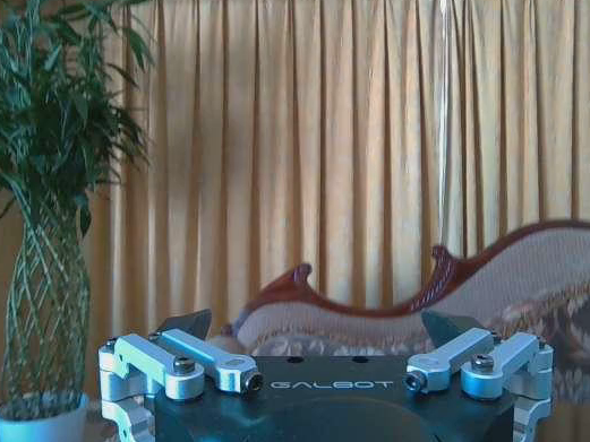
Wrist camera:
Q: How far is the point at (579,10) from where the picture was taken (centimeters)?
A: About 235 cm.
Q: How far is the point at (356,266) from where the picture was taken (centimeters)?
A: About 238 cm.
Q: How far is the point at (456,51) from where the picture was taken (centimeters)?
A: About 236 cm.
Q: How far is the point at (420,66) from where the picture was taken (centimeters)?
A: About 235 cm.
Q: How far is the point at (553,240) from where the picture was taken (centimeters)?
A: About 178 cm.
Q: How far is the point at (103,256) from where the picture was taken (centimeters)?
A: About 245 cm.
